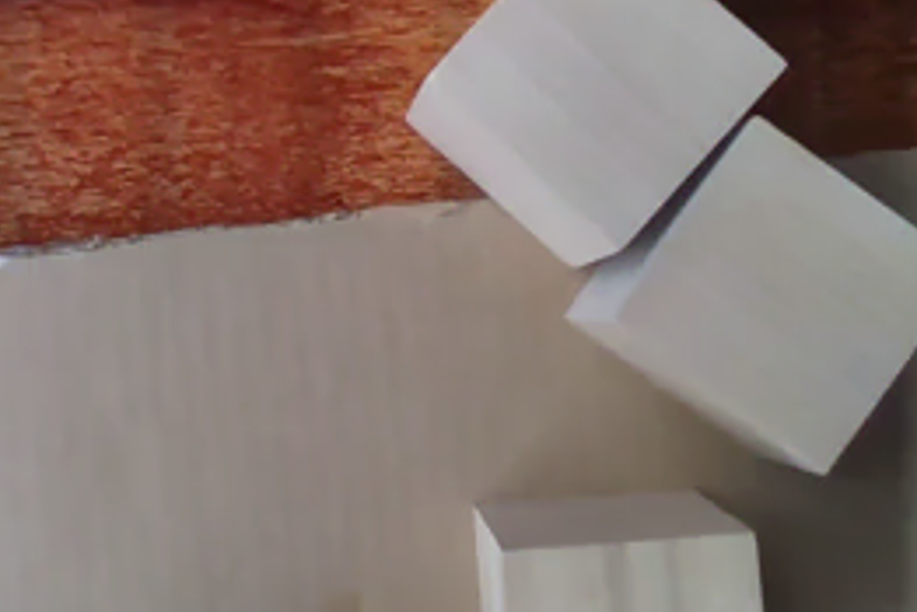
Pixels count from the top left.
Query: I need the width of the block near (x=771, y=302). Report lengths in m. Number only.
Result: 0.062
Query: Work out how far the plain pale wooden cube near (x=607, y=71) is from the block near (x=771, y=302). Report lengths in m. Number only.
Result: 0.065
